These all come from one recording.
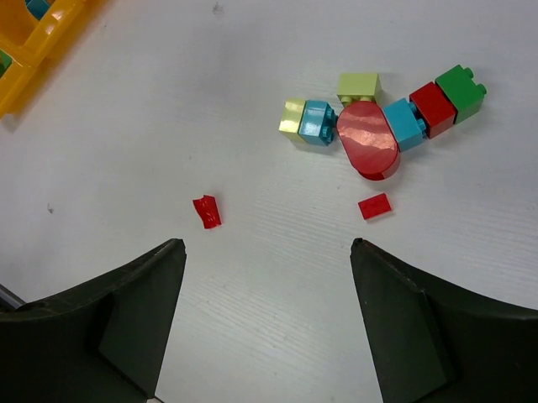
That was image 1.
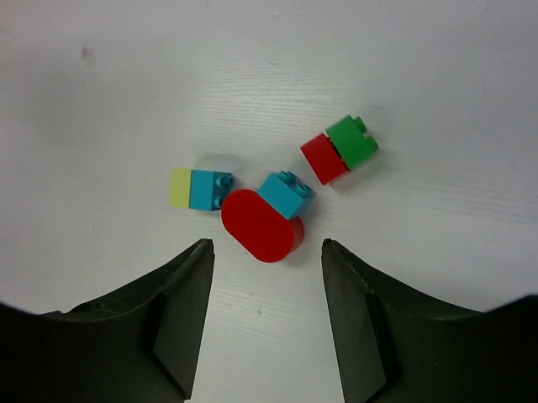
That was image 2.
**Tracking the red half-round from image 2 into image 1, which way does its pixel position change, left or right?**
Right.

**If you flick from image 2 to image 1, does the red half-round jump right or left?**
Right.

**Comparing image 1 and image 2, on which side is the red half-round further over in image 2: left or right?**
Left.

